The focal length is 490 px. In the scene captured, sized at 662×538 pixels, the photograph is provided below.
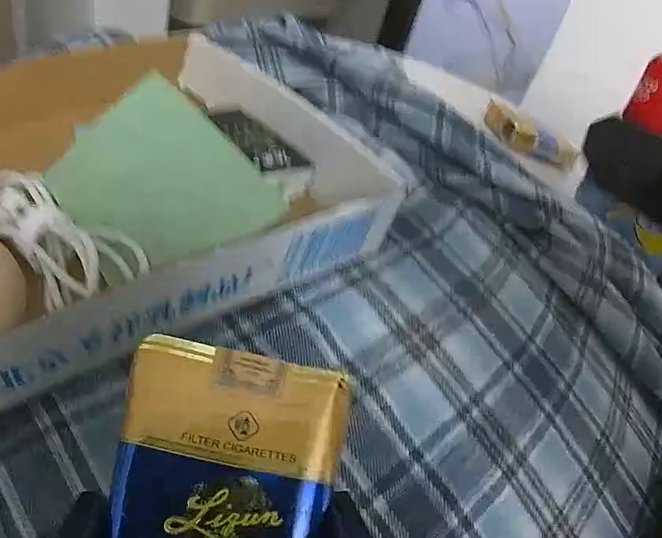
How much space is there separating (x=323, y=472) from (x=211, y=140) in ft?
0.425

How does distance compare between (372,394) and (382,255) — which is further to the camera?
(382,255)

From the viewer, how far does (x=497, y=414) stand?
0.632 ft

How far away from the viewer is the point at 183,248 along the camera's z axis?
0.545ft

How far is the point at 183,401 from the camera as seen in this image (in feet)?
0.321

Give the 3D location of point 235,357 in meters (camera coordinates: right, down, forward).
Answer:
(-0.021, 0.020, 0.106)

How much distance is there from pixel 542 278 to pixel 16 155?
30.0 centimetres

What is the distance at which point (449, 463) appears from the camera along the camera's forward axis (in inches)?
6.62

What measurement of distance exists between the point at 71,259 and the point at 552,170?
41.0 cm

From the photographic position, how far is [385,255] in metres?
0.238

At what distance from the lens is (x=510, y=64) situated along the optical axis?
171.4 cm

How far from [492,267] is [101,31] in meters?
0.366

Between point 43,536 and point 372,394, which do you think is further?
point 372,394

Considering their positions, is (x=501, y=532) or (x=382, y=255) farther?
(x=382, y=255)

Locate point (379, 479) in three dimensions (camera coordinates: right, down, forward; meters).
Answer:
(0.019, 0.070, 0.155)

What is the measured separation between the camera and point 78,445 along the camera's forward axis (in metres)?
0.128

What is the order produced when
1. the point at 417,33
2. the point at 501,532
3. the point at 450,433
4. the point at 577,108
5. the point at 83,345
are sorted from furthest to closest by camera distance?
1. the point at 417,33
2. the point at 577,108
3. the point at 450,433
4. the point at 501,532
5. the point at 83,345

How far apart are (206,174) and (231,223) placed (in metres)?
0.023

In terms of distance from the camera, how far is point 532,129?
41.1 cm

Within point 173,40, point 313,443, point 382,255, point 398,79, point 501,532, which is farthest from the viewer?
point 398,79

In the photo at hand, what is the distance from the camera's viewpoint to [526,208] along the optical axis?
0.907 feet

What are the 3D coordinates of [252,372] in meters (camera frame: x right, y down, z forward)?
(-0.017, 0.023, 0.105)

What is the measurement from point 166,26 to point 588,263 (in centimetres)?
149.9
